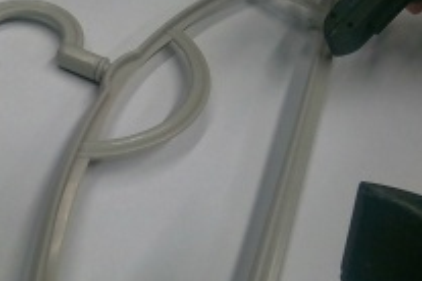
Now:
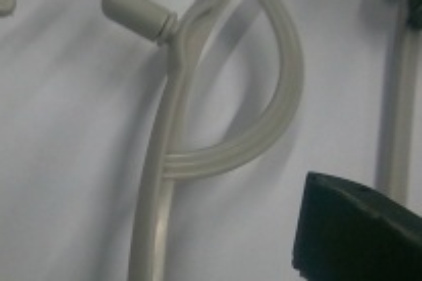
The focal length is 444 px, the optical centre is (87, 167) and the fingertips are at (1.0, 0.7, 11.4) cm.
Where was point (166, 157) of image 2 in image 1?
[80, 144]
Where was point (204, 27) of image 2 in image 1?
[130, 66]
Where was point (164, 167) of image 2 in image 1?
[78, 149]
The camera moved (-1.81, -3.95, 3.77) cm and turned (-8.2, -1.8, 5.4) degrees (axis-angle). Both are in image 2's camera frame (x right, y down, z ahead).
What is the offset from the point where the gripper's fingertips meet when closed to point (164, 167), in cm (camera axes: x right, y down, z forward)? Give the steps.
Same point in image 1: (78, 149)
Lens distortion: small
Corrected for the turn = (78, 149) rotated by (8.2, 1.8, -5.4) degrees = (87, 85)
Parallax in y = 85 − 167 = -82 px
Pixels from centre = 85 − 167 = -82 px
Depth = (focal length × move down − pixels from centre × move ahead) / parallax = (444 × (-3.95) − (-82) × 3.77) / (-82) = (-1753.8 − (-309.14)) / (-82) = -1444.66 / (-82) = 17.6 cm
Right of the camera = (x − centre x) × depth / focal length = (164 − 87) × 17.6 / 444 = 3.1 cm
Down from the camera = (y − centre y) × depth / focal length = (167 − 167) × 17.6 / 444 = 0.0 cm
Offset = (right, down, depth) − fingertips = (3.1, 0.0, 17.6) − (1.0, 0.7, 11.4) = (2.1, -0.7, 6.2) cm
Between the fingers? no
